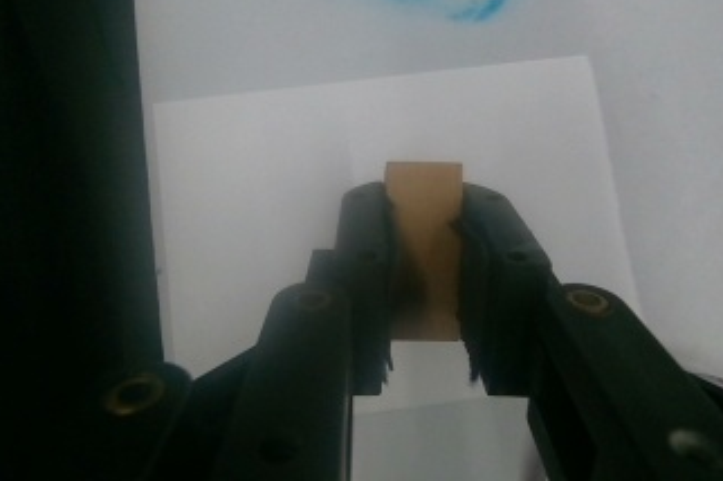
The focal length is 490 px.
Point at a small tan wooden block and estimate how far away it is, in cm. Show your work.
Position in the image: (423, 183)
Edges: (424, 162), (424, 338)
Size in pixels = 338 - 162 = 176 px
True size ≈ 3.7 cm
Distance from the camera = focal length * true size / size in pixels = 490 * 3.7 / 176 = 10.3 cm
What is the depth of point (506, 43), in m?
0.164
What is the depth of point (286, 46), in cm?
15.9
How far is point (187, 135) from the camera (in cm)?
15.3
